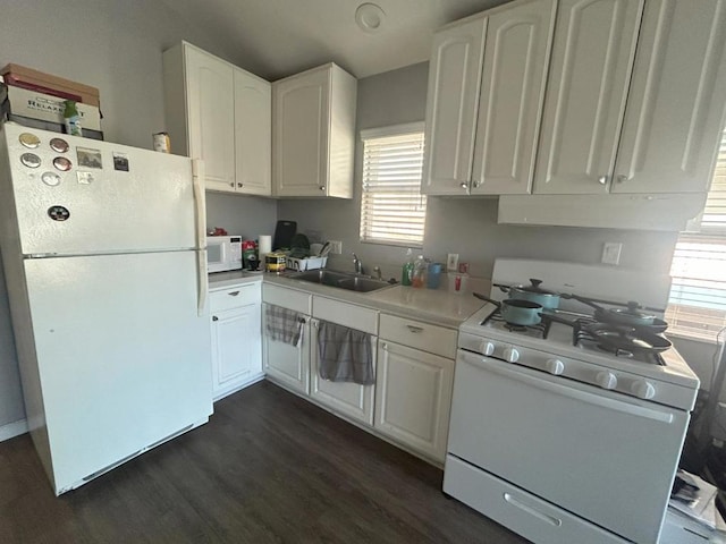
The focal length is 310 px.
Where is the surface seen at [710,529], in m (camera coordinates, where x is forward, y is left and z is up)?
(1.20, -1.33, -0.99)

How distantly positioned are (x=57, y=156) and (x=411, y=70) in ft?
6.86

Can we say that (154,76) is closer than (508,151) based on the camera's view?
No

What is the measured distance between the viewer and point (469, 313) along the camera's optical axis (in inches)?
65.2

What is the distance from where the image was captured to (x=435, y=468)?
1.78 meters

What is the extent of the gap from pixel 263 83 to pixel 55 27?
1217 millimetres

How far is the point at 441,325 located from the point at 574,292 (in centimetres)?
74

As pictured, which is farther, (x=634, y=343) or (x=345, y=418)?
(x=345, y=418)

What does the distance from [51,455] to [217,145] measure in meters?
1.98

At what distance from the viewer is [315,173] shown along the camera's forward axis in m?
2.40

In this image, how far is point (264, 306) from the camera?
2.42m

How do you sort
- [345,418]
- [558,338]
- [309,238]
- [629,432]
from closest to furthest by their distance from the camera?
1. [629,432]
2. [558,338]
3. [345,418]
4. [309,238]

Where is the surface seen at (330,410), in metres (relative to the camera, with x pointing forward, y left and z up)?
(2.22, 0.23, -0.99)

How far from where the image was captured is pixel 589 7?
53.5 inches

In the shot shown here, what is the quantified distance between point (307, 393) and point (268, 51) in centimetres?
266

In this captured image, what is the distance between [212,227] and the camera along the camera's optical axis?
103 inches

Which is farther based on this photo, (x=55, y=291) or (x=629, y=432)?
(x=55, y=291)

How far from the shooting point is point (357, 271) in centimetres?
261

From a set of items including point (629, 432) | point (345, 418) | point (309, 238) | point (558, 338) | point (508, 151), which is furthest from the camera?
point (309, 238)

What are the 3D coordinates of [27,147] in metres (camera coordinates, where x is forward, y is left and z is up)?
(1.23, 1.32, 0.49)

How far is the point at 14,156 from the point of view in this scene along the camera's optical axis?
1.20 meters

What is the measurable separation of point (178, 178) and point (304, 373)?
4.83ft

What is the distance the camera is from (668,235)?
61.2 inches
